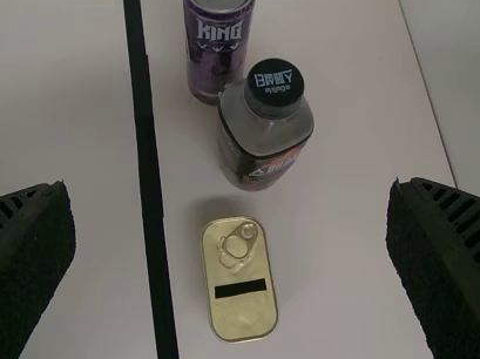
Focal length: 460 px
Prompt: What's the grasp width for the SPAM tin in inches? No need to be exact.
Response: 2

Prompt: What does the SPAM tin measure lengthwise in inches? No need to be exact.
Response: 4

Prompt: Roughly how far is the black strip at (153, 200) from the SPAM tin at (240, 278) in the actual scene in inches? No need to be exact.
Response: 5

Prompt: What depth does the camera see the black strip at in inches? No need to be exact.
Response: 17

